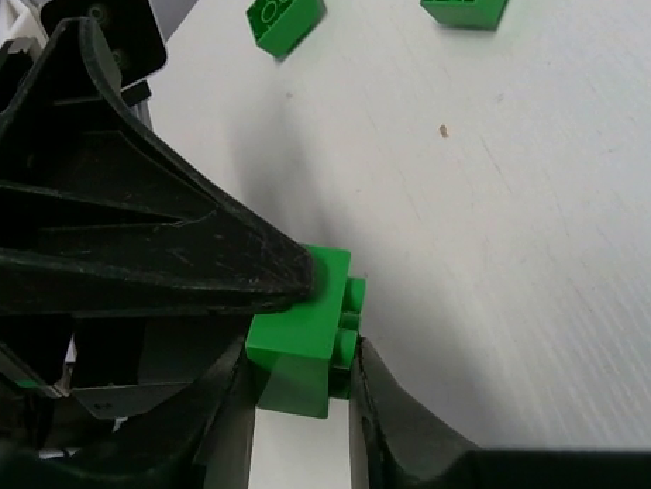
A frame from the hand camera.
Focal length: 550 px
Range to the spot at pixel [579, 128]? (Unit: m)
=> Its depth is about 0.225m.
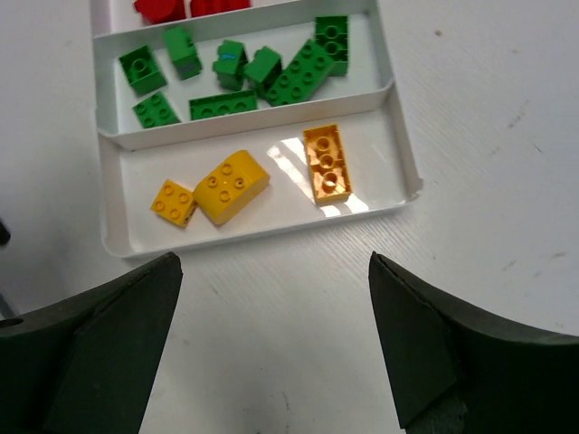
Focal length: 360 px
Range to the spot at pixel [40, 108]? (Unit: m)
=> Its depth is about 0.359m.
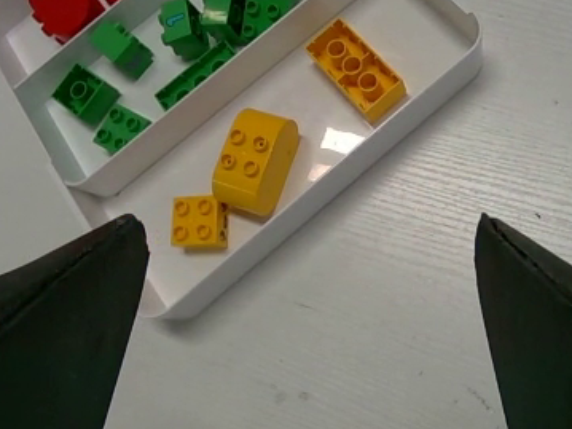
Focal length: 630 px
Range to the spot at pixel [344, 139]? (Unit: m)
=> Its depth is about 0.404m.
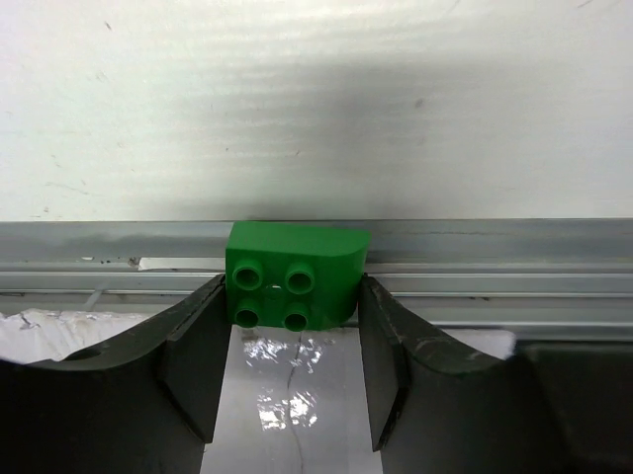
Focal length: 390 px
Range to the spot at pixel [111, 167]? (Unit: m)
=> Its depth is about 0.137m.
